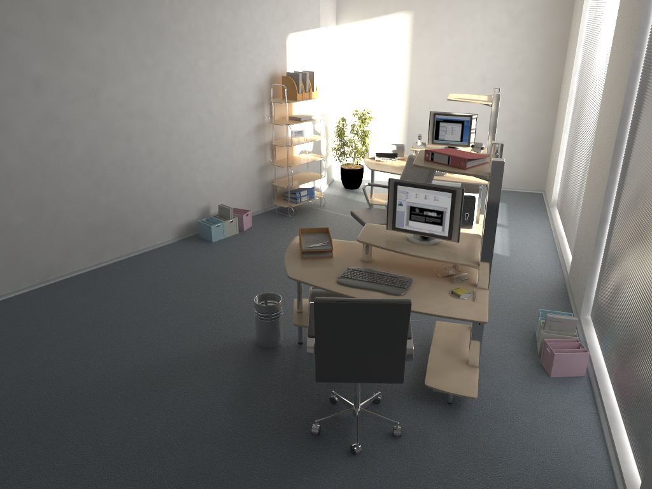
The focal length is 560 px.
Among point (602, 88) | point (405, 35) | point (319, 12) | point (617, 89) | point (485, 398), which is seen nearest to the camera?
point (485, 398)

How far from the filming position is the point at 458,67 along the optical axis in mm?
7522

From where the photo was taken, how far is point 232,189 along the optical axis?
665 cm

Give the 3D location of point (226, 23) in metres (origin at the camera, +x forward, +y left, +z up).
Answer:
(5.99, 1.06, 2.35)

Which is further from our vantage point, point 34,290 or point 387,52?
point 387,52

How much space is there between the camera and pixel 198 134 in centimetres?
610

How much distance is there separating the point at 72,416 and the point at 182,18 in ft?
12.8

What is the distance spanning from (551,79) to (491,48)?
0.87 m

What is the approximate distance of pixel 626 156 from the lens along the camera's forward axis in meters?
3.98

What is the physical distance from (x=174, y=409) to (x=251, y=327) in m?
1.07

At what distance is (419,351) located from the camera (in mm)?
4251

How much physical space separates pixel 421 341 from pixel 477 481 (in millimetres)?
1393

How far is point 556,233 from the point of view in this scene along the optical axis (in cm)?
635

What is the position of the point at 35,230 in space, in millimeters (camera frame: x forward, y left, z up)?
(5079, 2609, 129)

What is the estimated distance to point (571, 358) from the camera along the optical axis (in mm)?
3900

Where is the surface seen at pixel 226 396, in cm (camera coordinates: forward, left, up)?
(375, 66, -101)

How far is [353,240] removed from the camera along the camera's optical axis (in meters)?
6.25

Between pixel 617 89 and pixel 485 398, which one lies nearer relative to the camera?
pixel 485 398

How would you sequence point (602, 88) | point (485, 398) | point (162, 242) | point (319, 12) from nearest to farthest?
point (485, 398)
point (602, 88)
point (162, 242)
point (319, 12)

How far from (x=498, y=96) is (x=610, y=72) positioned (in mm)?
1392

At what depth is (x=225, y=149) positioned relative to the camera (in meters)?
6.43

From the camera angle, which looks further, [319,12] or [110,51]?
[319,12]

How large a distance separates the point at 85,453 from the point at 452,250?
258 cm
